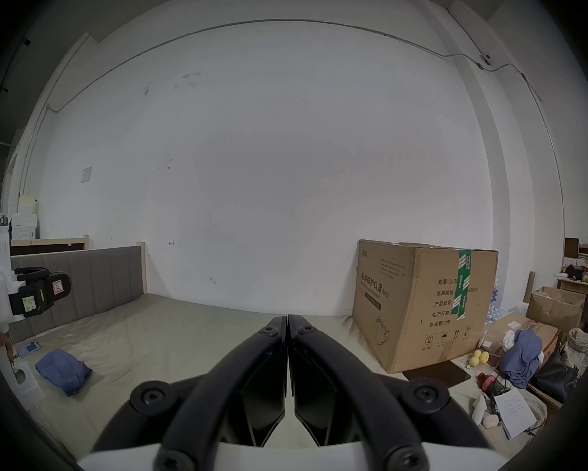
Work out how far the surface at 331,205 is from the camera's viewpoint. 115.1 centimetres
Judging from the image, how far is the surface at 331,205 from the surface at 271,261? 49.8 centimetres
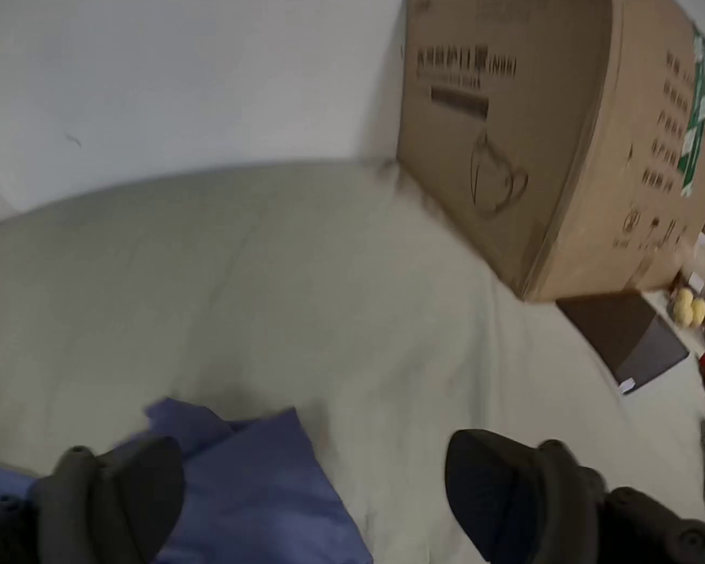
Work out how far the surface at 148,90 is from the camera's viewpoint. 55.5 centimetres
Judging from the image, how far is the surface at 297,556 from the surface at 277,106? 83.2 centimetres
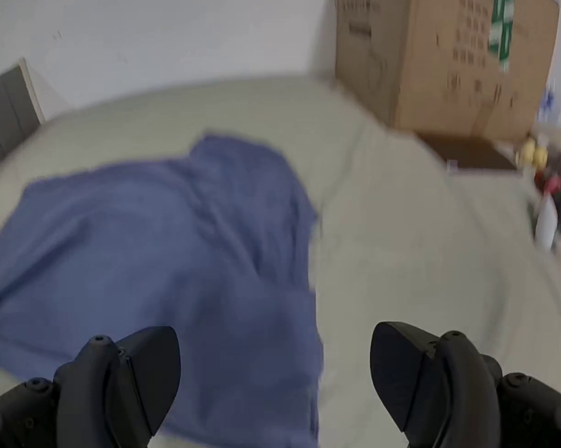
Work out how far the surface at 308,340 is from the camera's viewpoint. 22.6 centimetres
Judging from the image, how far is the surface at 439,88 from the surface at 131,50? 113.9 centimetres
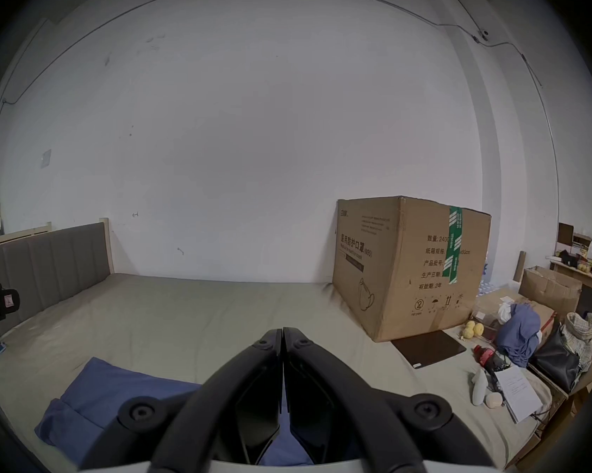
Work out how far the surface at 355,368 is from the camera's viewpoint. 47.5 centimetres
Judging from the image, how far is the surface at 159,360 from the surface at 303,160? 111.2 centimetres
